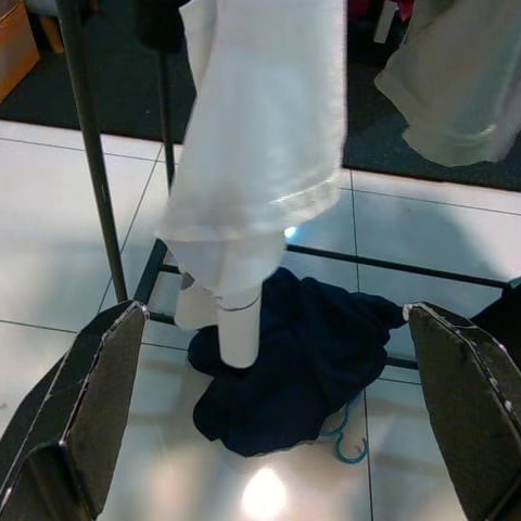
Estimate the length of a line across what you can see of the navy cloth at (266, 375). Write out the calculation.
Real size ≈ 37.2 cm
Endpoints: (205, 436), (349, 293)
Size in the image = √((349 − 205)² + (436 − 293)²) = 203 px
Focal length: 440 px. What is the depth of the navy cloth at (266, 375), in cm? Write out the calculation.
Distance from the camera = focal length × real size / size in the image = 440 × 37.2 / 203 = 80.6 cm
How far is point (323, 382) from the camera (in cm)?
75.4
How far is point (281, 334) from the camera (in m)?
0.78
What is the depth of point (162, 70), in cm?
60.0
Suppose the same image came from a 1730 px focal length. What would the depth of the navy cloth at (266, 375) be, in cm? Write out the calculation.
Distance from the camera = focal length × real size / size in the image = 1730 × 37.2 / 203 = 317.0 cm
